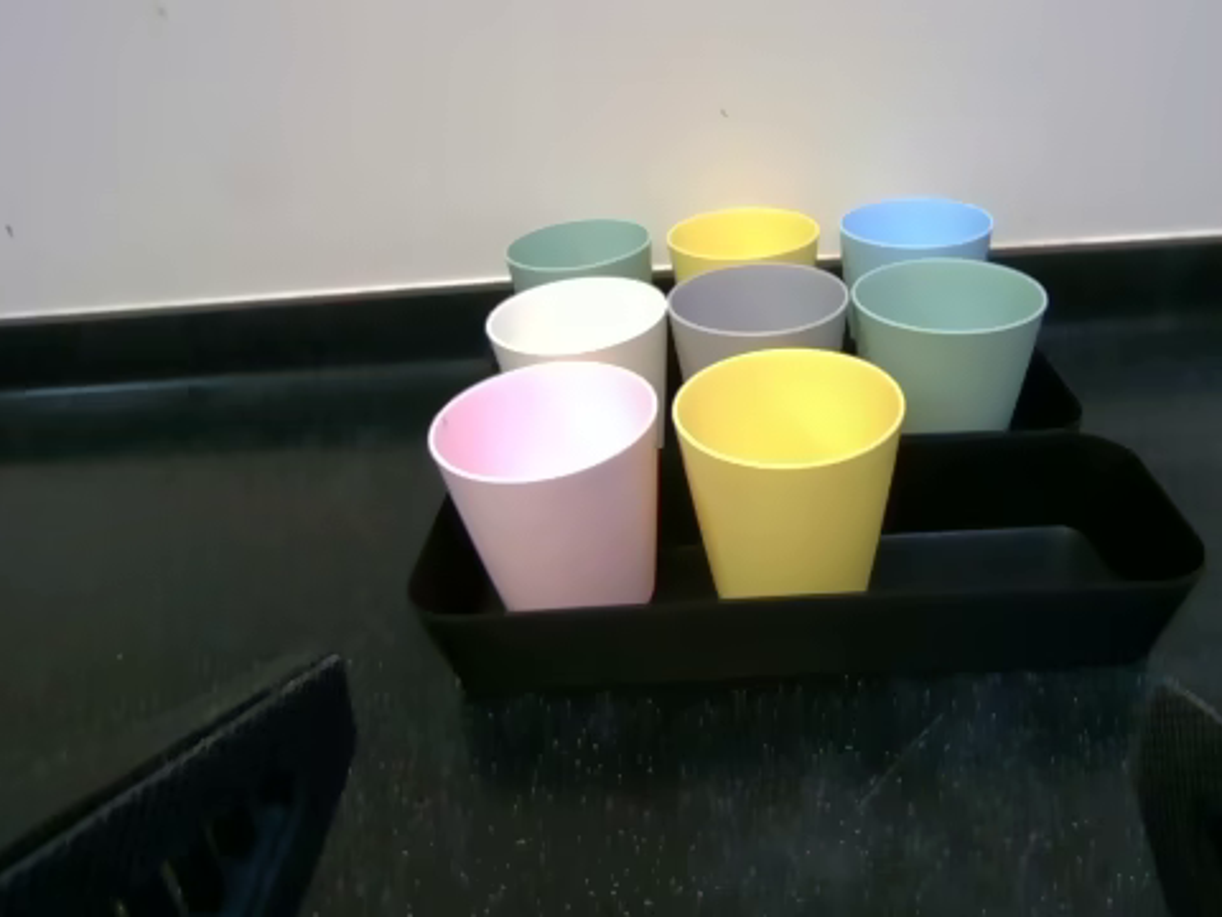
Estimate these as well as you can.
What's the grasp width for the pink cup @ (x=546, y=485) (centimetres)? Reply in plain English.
Width-wise, the pink cup @ (x=546, y=485) comes in at 6.5 cm.
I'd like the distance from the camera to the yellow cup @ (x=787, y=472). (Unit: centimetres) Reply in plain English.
The scene depth at the yellow cup @ (x=787, y=472) is 23.7 cm.
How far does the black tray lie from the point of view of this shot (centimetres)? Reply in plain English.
Relative to the camera, the black tray sits at a depth of 27.2 cm.
